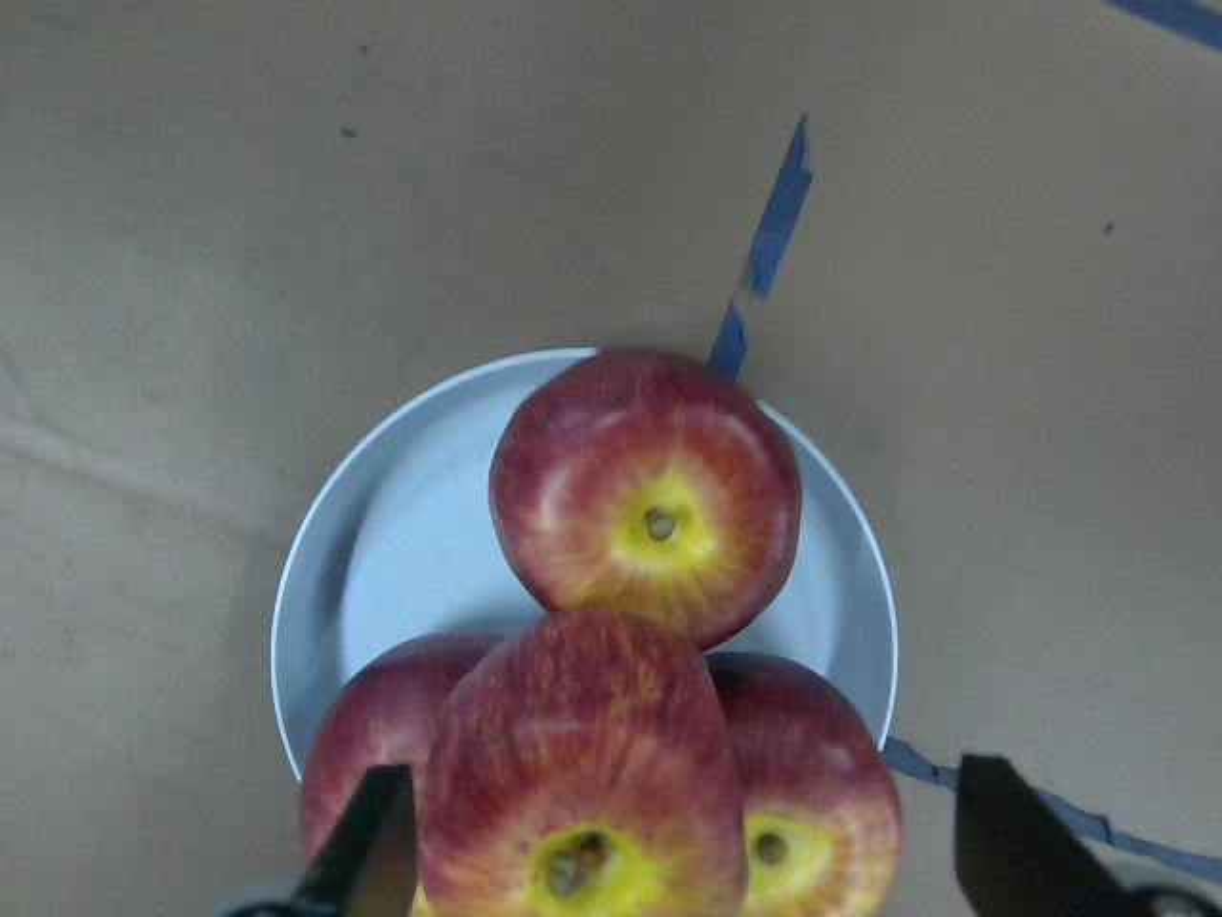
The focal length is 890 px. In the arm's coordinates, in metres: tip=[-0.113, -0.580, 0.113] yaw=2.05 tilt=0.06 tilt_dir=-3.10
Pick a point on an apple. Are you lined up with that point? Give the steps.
Apple: at (583, 765)
Where the gripper would land: (680, 780)
Error right in the image ≈ -0.018 m
Error up in the image ≈ 0.007 m
Image right, in the arm's axes = (cos(yaw), sin(yaw)) = (cos(2.05), sin(2.05)) = (-0.461, 0.887)
Image up, in the arm's axes = (-sin(yaw), cos(yaw)) = (-0.887, -0.461)
Move = error right × image right + error up × image up = -0.018 × (-0.461, 0.887) + 0.007 × (-0.887, -0.461) = (0.002, -0.019) m
Target = tip + move = (-0.113, -0.580) + (0.002, -0.019) = (-0.111, -0.599) m
Distance to move = √(0.002² + (-0.019)²) = 0.019 m
Lined up (within 0.02 m)? 0.019 < 0.02, so yes
